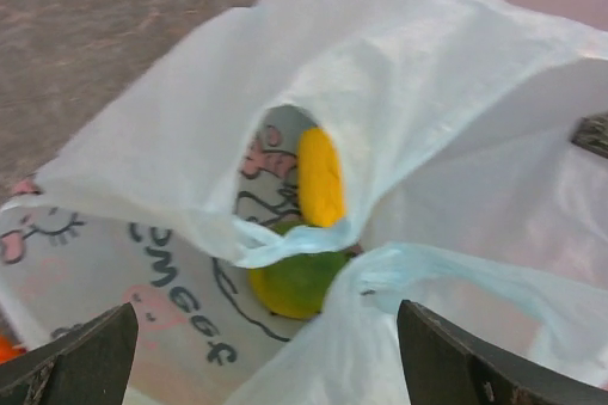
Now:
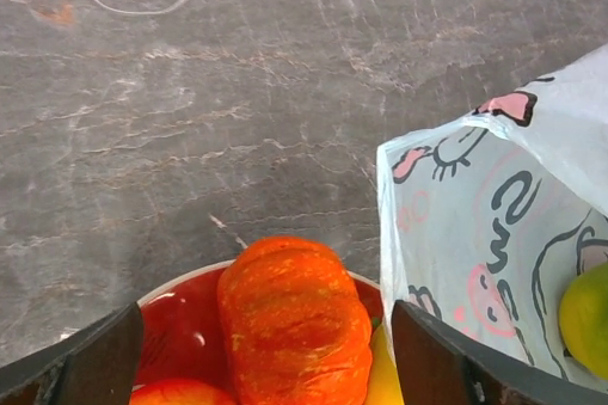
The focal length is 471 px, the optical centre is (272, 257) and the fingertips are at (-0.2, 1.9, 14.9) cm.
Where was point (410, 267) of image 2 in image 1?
[55, 317]
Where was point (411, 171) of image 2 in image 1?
[25, 250]
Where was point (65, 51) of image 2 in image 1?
out of view
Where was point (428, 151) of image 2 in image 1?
[23, 232]
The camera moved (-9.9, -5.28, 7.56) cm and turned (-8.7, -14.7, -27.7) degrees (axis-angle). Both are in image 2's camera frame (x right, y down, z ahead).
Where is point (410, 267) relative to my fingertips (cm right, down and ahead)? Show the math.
Same point in image 1: (55, 317)
Lens distortion: small
Without the rotation = (55, 317) rotated by (8.7, 14.7, 27.7) degrees = (197, 173)
Disparity in x = 197 - 410 = -213 px
Pixels from centre = 197 - 272 = -75 px
Depth = (focal length × move right - pixels from centre × move ahead) / disparity = (471 × (-9.9) - (-75) × 7.56) / (-213) = (-4662.9 - (-567)) / (-213) = -4095.9 / (-213) = 19.2 cm
Right of the camera = (x - centre x) × depth / focal length = (410 - 272) × 19.2 / 471 = 5.6 cm
Down from the camera = (y - centre y) × depth / focal length = (267 - 257) × 19.2 / 471 = 0.4 cm
From the fingertips = (right, down, depth) - fingertips = (5.6, 0.4, 19.2) - (-0.2, 1.9, 14.9) = (5.8, -1.5, 4.3) cm
Between the fingers? no
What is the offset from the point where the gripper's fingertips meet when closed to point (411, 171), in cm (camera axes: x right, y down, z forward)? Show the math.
Same point in image 1: (25, 250)
Lens distortion: small
Without the rotation = (25, 250) rotated by (8.7, 14.7, 27.7) degrees = (200, 103)
Disparity in x = 200 - 411 = -211 px
Pixels from centre = 200 - 272 = -72 px
Depth = (focal length × move right - pixels from centre × move ahead) / disparity = (471 × (-9.9) - (-72) × 7.56) / (-211) = (-4662.9 - (-544.32)) / (-211) = -4118.58 / (-211) = 19.5 cm
Right of the camera = (x - centre x) × depth / focal length = (411 - 272) × 19.5 / 471 = 5.8 cm
Down from the camera = (y - centre y) × depth / focal length = (171 - 257) × 19.5 / 471 = -3.6 cm
From the fingertips = (right, down, depth) - fingertips = (5.8, -3.6, 19.5) - (-0.2, 1.9, 14.9) = (6.0, -5.5, 4.6) cm
Between the fingers? no
